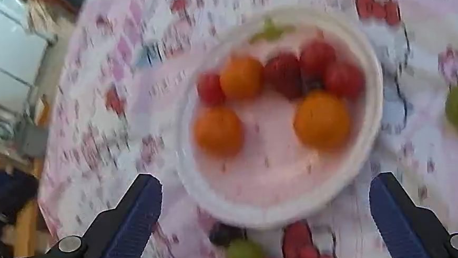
**How wide must the gripper open to fit around the orange seen at column 323, row 120 (cm)?**
4.2 cm.

**Please estimate how far the orange seen at column 323, row 120 lies from the plate seen at column 276, row 182. [cm]**
6.9 cm.

**How far off is the plate from whoever took this picture (cm)?**
25.8 cm.

